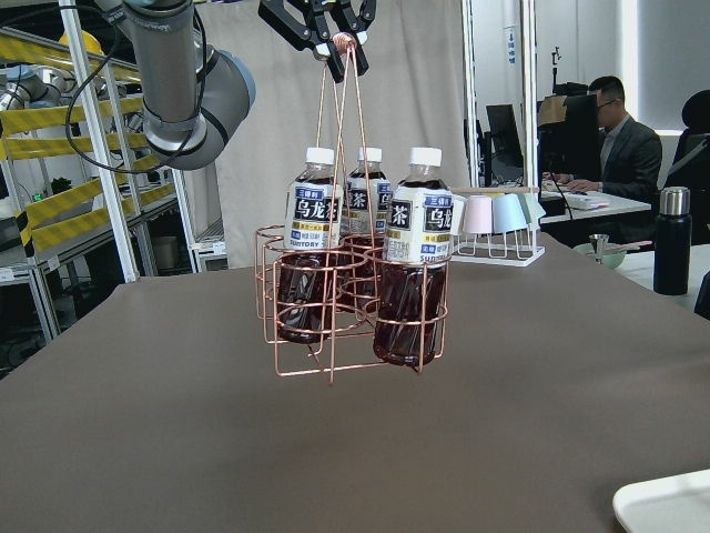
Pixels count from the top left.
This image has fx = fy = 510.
Range to pixel column 449, row 353 in m? 0.813
If I drew a straight line from pixel column 306, row 376 to pixel column 186, row 320, how long would it be in m? 0.428
Guess how far pixel column 214, row 513 is from the lens. (Unit: m) 0.523
How far is pixel column 186, row 320 from where the picture was taken in m? 1.104
How far away does pixel column 260, row 205 sit from the point where this was shot in m? 2.084
Could you estimate how far pixel column 306, row 376 is from the camera in m? 0.791
Camera-to-pixel column 251, row 351 range in m? 0.909
